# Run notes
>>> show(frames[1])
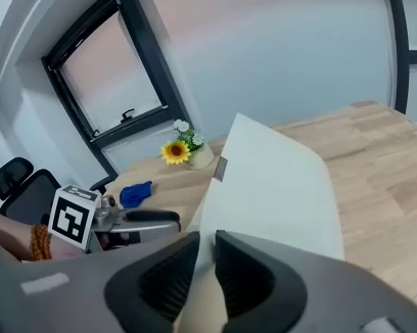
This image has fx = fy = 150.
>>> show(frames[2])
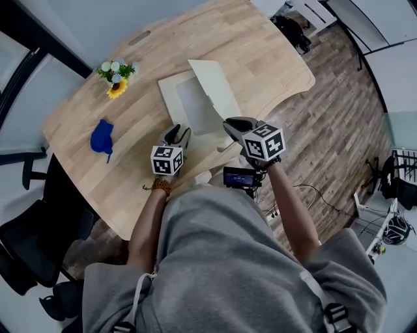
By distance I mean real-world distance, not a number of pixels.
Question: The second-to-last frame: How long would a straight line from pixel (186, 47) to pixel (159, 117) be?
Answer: 473 mm

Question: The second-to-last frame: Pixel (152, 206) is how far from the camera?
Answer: 494 mm

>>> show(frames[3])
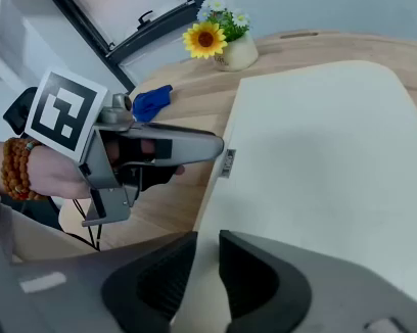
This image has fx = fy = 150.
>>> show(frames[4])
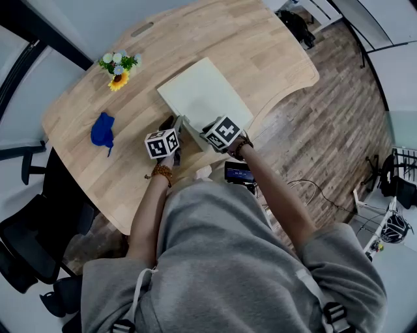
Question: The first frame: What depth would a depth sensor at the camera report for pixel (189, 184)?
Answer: 519 mm

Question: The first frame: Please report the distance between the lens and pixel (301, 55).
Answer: 687 mm

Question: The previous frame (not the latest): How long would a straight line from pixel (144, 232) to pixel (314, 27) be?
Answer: 1044 mm

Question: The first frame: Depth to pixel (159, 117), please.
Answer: 975 mm

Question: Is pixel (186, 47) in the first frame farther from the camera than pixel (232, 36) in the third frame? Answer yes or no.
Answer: Yes

